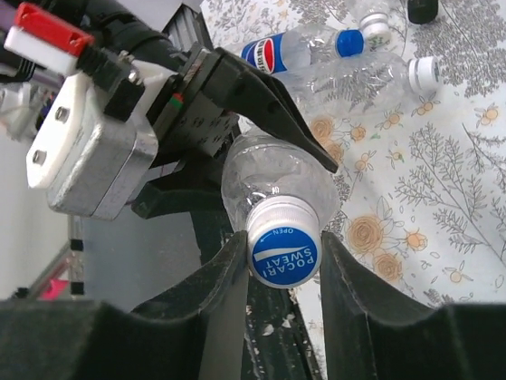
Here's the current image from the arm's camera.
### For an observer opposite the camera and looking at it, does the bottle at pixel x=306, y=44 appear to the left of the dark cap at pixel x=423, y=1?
no

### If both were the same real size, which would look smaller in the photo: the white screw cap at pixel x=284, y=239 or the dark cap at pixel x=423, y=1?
the dark cap

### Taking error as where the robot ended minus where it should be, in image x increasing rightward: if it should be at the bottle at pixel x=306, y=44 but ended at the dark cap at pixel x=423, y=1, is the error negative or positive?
positive

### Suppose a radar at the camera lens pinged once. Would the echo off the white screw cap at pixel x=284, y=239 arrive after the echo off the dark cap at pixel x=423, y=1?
no

